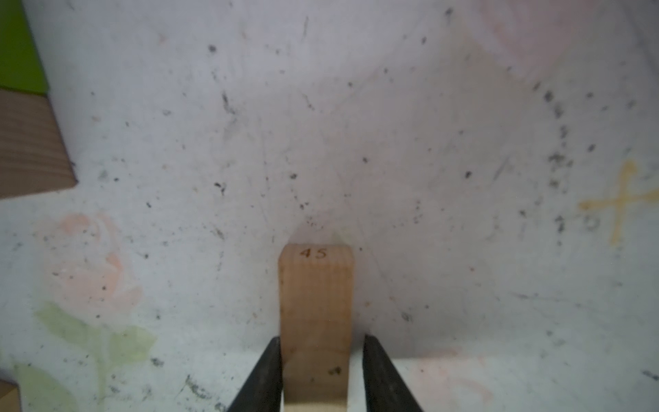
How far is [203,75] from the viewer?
7.4cm

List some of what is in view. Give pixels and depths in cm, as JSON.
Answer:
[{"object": "flat tan bar", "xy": [316, 296], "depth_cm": 7.6}]

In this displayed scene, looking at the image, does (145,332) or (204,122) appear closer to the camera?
(204,122)

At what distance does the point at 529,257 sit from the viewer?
3.33 inches

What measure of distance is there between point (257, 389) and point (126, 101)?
96 millimetres

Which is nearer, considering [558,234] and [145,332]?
[558,234]

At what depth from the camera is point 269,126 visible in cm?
7.8

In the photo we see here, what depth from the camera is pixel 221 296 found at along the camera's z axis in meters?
0.096

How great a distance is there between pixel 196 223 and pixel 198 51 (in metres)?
0.054

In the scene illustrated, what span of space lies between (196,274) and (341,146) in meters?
0.074

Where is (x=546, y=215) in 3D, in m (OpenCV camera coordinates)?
(0.078, -0.001, 0.080)

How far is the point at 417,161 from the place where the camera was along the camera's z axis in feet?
0.256

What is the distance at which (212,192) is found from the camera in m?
0.084

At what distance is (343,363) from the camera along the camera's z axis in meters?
0.081

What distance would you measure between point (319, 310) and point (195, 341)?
65mm

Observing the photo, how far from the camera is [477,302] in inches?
3.55

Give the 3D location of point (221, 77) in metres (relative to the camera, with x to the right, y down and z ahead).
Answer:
(-0.033, -0.042, 0.074)
